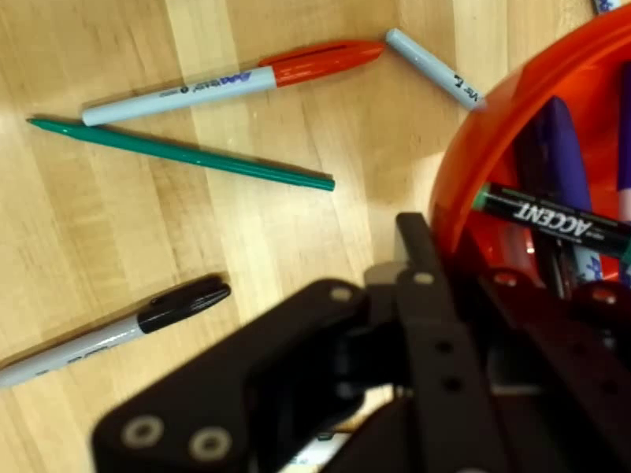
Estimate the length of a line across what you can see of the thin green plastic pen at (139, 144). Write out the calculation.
True size ≈ 14.8 cm
Edge pixels: (27, 120), (334, 186)
Size in pixels = √((334 − 27)² + (186 − 120)²) = 314 px
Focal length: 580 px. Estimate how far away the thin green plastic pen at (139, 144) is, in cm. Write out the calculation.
Depth = focal length × true size / size in pixels = 580 × 14.8 / 314 = 27.3 cm
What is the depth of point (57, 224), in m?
0.292
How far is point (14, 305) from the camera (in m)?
0.305
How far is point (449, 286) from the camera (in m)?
0.125
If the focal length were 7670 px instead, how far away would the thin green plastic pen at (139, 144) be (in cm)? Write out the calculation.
Depth = focal length × true size / size in pixels = 7670 × 14.8 / 314 = 361.5 cm
